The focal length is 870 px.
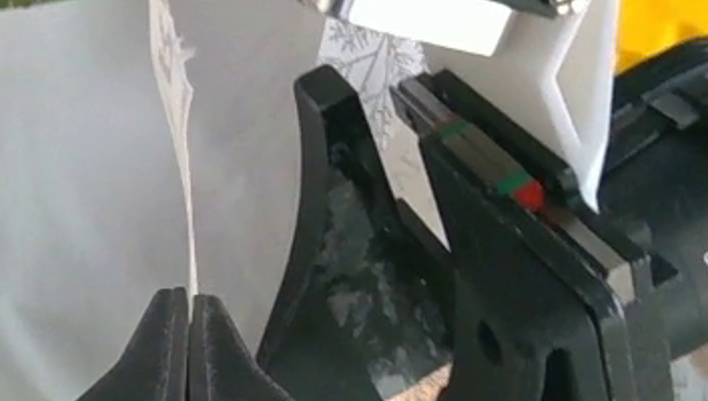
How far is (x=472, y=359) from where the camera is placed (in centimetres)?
16.6

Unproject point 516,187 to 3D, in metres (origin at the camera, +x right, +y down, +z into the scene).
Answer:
(0.029, -0.002, 0.165)

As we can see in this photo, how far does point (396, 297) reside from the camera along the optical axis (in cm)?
24.1

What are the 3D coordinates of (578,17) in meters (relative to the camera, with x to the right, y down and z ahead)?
(0.037, -0.031, 0.155)

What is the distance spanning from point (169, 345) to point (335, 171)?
0.108 m

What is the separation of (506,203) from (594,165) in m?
0.019

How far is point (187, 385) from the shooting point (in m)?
0.101

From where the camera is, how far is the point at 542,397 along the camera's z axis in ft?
0.527

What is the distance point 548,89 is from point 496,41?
1.3 centimetres

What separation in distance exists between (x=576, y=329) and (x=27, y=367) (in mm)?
125

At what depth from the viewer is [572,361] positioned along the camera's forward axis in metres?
0.153

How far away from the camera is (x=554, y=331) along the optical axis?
15.1 cm

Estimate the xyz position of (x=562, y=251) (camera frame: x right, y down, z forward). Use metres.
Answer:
(0.035, 0.009, 0.155)

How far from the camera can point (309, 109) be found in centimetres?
21.1

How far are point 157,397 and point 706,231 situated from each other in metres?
0.137

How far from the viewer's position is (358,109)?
213 mm

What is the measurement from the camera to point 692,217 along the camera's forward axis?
192 millimetres
